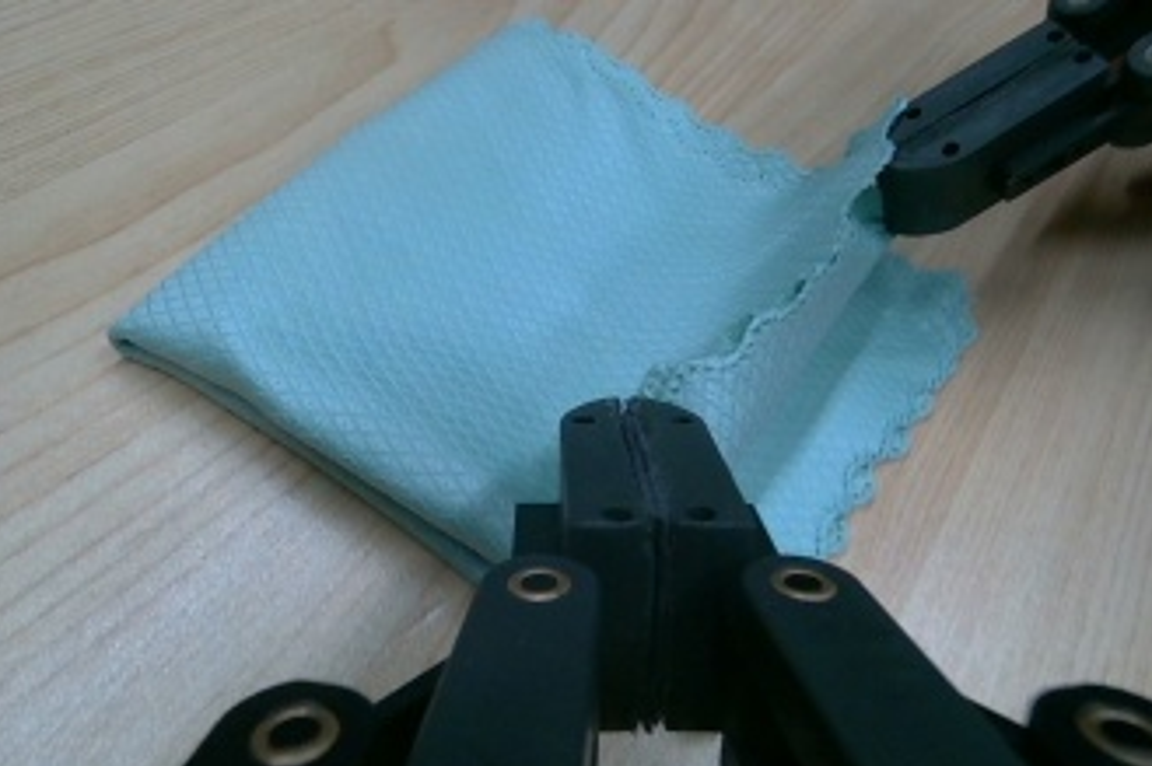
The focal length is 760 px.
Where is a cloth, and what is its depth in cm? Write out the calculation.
Location: (509, 264)
Opposite edges: (355, 134), (878, 467)
Size in pixels = sqrt((878 - 355)**2 + (467 - 134)**2) = 620 px
Actual size ~ 12.0 cm
Distance = focal length * actual size / size in pixels = 760 * 12.0 / 620 = 14.7 cm
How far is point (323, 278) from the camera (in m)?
0.12
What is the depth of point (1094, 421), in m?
0.16
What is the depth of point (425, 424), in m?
0.11
